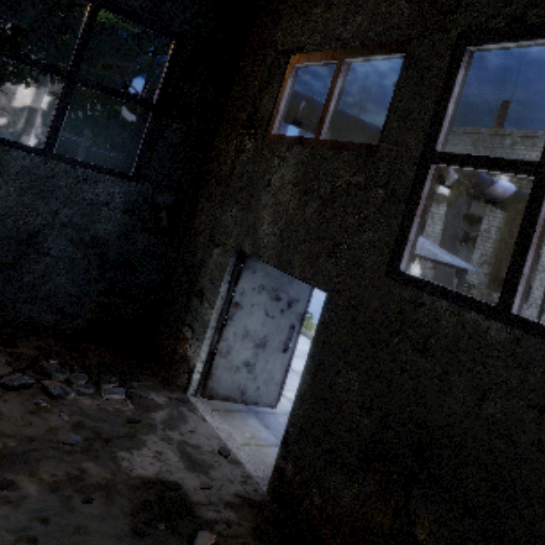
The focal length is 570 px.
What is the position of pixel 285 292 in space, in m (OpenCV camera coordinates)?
(0.22, 0.25, 8.63)

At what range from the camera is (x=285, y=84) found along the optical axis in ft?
26.3

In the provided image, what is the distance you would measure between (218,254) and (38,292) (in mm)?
2742

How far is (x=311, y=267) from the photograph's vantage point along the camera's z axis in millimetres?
6552

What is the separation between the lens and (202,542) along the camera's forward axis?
536 cm

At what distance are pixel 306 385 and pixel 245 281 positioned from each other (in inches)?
99.3

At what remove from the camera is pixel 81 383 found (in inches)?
304

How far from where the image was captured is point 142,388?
27.3ft

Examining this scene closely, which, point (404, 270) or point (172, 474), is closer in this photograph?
point (404, 270)

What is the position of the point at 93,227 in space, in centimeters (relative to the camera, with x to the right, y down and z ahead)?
(-270, -75, 908)

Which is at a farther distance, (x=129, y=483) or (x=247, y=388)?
(x=247, y=388)

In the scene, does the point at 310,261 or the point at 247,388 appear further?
the point at 247,388

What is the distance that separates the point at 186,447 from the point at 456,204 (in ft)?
25.8

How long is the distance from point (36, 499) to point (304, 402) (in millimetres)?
2527

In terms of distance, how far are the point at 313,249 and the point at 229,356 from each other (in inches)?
106

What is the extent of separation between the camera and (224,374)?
861 cm

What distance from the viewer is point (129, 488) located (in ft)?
19.3

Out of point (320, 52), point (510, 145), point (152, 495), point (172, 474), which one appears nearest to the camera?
point (152, 495)

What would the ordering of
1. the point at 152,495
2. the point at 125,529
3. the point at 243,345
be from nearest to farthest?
the point at 125,529 → the point at 152,495 → the point at 243,345

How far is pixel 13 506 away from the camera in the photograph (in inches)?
204

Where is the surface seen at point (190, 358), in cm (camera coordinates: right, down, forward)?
(-114, 118, 870)

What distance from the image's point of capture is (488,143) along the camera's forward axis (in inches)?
1335

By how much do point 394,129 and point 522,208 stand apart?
36.1 feet
